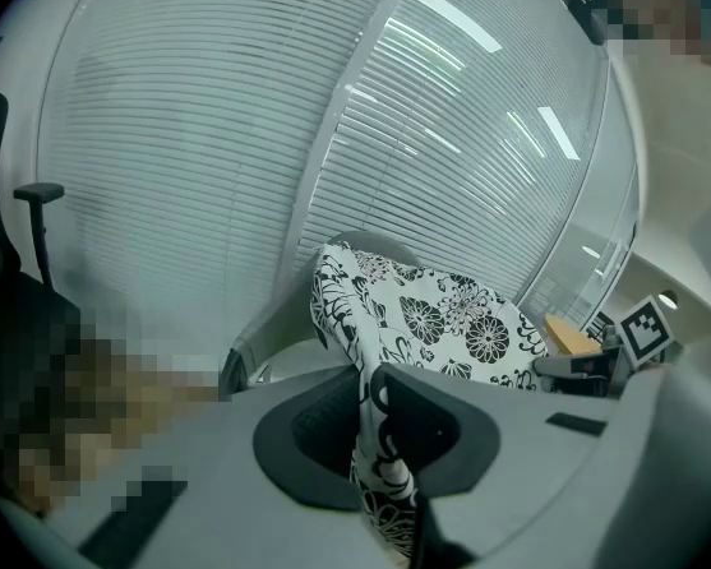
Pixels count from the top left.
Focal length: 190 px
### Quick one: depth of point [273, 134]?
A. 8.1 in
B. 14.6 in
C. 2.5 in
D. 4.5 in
B

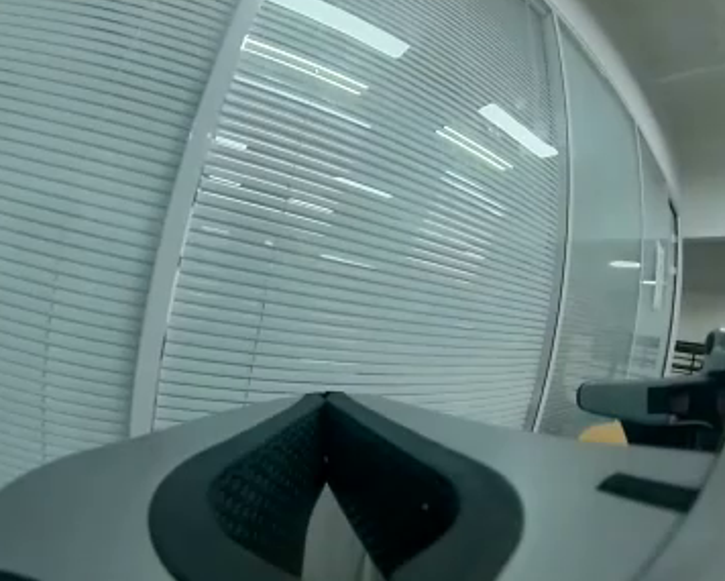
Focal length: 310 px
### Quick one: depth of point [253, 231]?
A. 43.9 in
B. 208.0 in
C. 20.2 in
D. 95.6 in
C

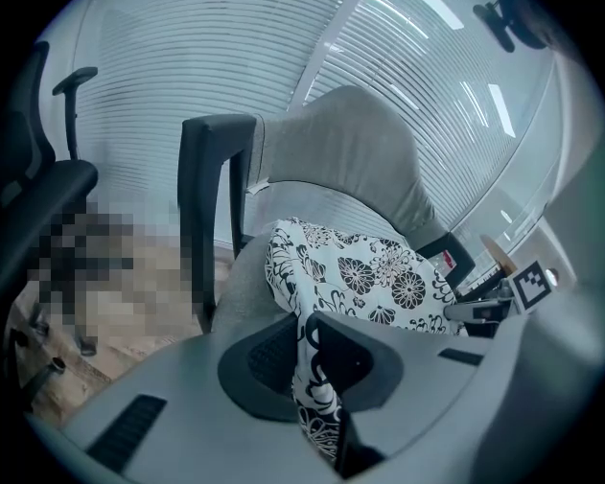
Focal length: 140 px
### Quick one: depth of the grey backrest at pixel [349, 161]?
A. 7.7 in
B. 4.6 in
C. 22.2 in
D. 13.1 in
D

